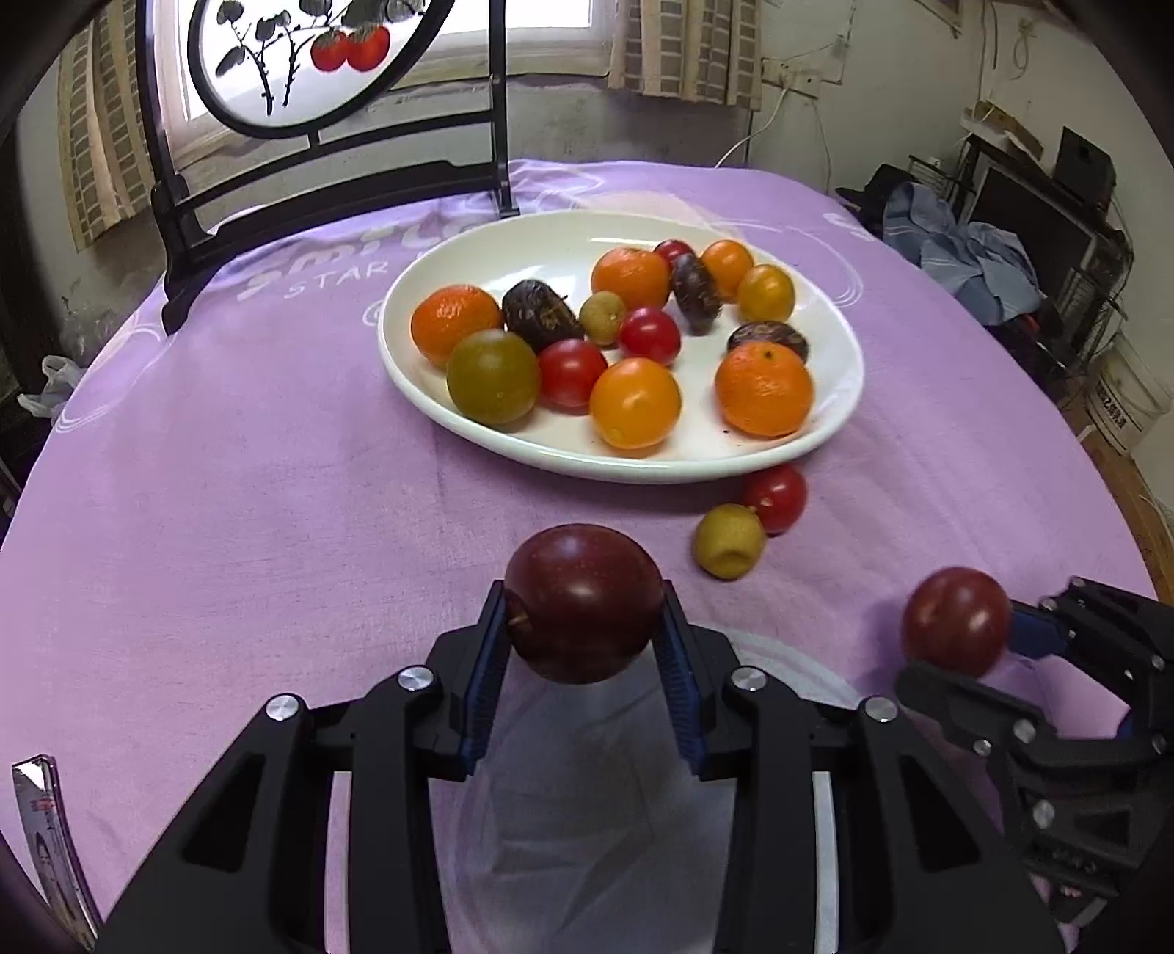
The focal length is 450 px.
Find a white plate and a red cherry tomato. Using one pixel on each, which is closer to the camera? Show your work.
White plate: at (552, 246), depth: about 28.6 cm
Red cherry tomato: at (572, 365), depth: about 18.0 cm
Depths: 18.0 < 28.6
Answer: red cherry tomato
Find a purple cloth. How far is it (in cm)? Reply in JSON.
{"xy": [242, 521], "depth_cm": 16.1}
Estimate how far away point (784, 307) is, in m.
0.230
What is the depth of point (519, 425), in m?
0.187
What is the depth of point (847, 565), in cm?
16.1
